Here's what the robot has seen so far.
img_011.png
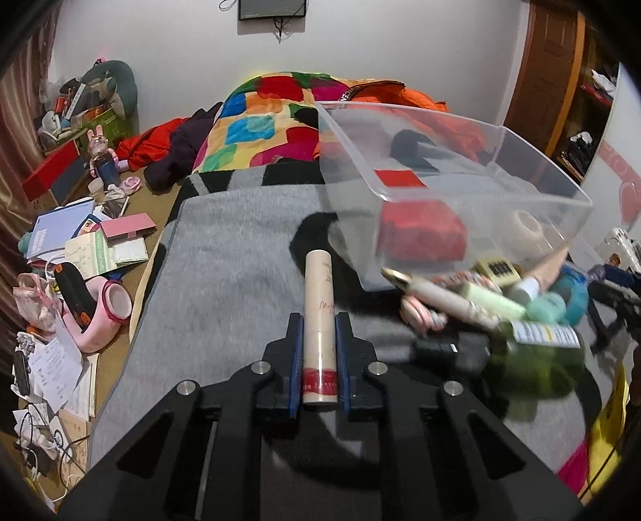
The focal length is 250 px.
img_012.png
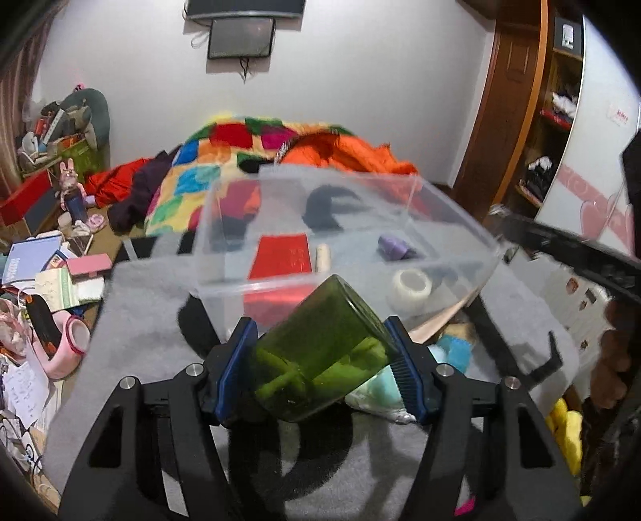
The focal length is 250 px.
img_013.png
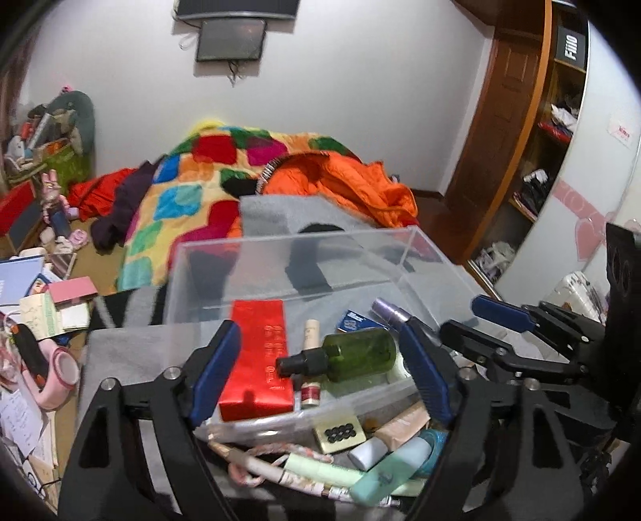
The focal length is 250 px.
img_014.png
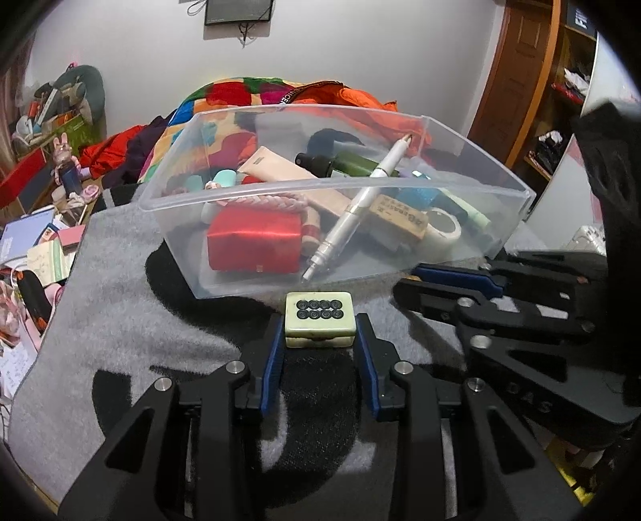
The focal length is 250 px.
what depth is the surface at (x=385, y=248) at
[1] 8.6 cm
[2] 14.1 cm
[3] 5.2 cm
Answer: 2
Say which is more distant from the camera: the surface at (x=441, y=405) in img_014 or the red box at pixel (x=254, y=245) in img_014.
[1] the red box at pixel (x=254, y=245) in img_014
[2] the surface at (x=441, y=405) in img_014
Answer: 1
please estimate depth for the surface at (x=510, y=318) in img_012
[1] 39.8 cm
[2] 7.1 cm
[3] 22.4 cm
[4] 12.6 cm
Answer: 3
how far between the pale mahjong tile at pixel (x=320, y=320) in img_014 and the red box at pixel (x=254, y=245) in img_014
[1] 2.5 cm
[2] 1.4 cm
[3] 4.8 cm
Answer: 3
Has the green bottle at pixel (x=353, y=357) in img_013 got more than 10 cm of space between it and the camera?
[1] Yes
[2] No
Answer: 1
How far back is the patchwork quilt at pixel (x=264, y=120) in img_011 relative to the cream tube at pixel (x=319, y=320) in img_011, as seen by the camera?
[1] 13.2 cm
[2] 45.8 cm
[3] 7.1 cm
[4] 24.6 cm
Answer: 2
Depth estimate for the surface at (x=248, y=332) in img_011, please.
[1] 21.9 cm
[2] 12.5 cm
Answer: 2
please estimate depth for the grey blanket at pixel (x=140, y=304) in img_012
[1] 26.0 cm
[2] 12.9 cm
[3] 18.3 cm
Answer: 3
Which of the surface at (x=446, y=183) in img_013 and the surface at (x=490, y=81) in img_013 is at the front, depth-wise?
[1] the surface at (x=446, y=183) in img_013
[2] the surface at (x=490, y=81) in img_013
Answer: 2
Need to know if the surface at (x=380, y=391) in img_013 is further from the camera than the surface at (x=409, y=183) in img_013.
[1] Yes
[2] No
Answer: 2
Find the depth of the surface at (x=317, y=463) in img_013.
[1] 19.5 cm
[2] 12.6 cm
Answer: 2
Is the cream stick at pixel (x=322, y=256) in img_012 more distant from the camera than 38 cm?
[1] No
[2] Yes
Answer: 1
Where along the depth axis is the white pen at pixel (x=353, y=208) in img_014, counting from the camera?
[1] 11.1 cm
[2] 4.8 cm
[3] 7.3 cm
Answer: 1
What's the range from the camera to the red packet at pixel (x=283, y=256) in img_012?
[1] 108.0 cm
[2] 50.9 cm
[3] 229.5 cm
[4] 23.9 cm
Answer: 4
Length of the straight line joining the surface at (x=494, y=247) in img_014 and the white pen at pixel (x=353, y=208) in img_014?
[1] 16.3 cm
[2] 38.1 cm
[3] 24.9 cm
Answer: 1
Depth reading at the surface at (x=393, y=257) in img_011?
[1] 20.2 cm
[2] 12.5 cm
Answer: 2
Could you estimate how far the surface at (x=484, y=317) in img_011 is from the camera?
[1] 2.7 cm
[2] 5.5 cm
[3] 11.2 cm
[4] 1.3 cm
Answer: 3
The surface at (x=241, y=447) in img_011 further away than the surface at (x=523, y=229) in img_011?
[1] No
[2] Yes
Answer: 1
